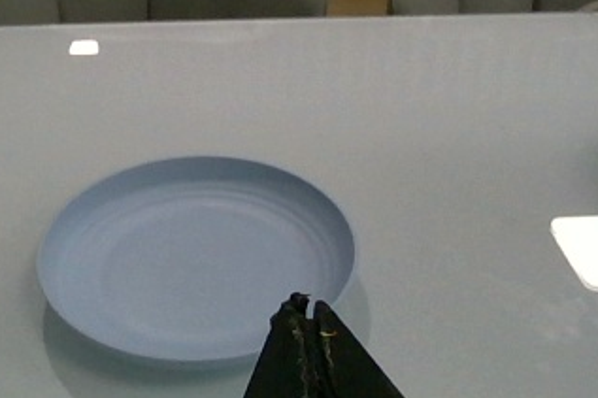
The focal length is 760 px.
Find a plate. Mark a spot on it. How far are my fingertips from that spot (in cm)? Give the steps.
Where the fingertips would meet: pixel (284, 299), depth: about 10.2 cm
Plate: pixel (172, 261), depth: about 49.2 cm
Forward = object depth - fingertip depth = 49.2 - 10.2 = 39.0 cm
Right of the fingertips: about -3.9 cm
Down from the fingertips: about 5.7 cm
Distance = sqrt(forward^2 + right^2 + down^2) = sqrt(39.0^2 + (-3.9)^2 + 5.7^2) = 39.6 cm
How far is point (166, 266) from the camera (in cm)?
48.8
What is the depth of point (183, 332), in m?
0.437
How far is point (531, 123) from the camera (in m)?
0.645
